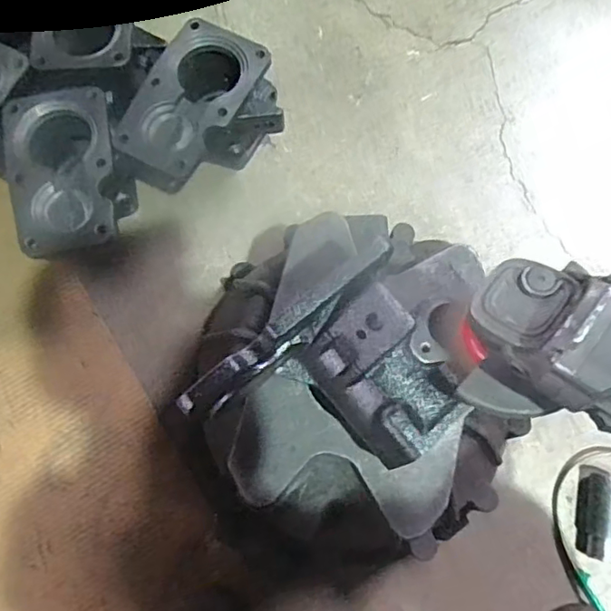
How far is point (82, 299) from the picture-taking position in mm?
675

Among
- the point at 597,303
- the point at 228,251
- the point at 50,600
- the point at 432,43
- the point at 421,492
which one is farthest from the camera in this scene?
the point at 432,43

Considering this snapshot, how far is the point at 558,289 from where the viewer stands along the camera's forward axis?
30.1 centimetres

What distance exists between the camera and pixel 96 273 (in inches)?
27.10

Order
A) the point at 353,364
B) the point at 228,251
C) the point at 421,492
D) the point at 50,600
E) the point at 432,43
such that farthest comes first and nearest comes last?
the point at 432,43, the point at 228,251, the point at 50,600, the point at 421,492, the point at 353,364

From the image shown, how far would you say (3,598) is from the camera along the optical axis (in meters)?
0.583

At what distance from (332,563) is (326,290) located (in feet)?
0.968

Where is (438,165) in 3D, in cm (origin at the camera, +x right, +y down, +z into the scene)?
(17.5, -18.4, 74.2)

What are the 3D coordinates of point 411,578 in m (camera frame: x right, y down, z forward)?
(0.112, 0.291, 0.599)

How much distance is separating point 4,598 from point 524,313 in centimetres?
59.3

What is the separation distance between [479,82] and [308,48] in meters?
0.240

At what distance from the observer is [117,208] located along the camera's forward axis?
0.693 m

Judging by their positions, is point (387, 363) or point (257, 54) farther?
point (257, 54)

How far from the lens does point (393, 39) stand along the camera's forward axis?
2.609 feet

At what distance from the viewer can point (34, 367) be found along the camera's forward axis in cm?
65.5

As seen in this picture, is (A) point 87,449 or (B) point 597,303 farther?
(A) point 87,449

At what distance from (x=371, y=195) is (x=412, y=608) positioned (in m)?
0.478

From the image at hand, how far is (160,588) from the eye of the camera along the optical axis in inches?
23.26

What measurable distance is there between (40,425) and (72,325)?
11.8 cm

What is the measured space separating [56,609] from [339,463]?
352 millimetres

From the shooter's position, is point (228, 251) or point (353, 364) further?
point (228, 251)

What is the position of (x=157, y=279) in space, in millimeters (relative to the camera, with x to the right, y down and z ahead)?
(-181, -32, 690)

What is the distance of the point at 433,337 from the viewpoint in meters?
0.384
